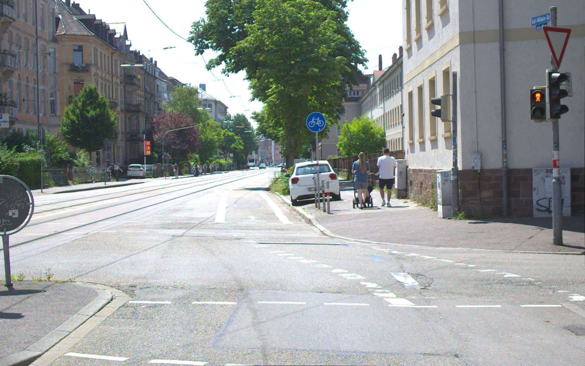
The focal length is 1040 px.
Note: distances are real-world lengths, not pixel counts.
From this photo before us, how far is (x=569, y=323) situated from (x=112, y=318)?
175 inches

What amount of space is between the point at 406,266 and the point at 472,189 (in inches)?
333

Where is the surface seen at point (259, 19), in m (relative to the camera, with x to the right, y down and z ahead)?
(-1.83, -9.25, 60.70)

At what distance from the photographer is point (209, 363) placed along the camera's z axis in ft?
26.3

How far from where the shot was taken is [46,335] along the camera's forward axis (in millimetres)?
9138

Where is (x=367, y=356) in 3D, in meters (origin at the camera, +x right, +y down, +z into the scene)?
(0.62, 1.43, 8.50)

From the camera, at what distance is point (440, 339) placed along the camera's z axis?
923 cm

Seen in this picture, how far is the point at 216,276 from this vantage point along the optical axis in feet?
44.5

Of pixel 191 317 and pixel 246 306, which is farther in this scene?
pixel 246 306

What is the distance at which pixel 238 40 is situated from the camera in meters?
60.8

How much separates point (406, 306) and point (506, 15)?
13022mm

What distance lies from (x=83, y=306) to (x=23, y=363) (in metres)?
2.96

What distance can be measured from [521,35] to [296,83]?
29557mm

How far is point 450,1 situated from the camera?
2580cm

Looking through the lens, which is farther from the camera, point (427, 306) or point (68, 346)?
point (427, 306)

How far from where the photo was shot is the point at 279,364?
797 centimetres

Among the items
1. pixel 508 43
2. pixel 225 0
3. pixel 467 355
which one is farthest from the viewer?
pixel 225 0

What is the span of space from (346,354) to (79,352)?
7.13 feet

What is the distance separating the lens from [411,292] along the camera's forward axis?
1243 centimetres

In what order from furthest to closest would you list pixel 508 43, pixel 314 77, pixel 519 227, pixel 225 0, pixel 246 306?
pixel 225 0, pixel 314 77, pixel 508 43, pixel 519 227, pixel 246 306

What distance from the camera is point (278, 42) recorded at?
51.0 meters

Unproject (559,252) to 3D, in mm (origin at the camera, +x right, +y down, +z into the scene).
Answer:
(4560, 1229, 17715)

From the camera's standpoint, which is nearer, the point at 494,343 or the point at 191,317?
the point at 494,343
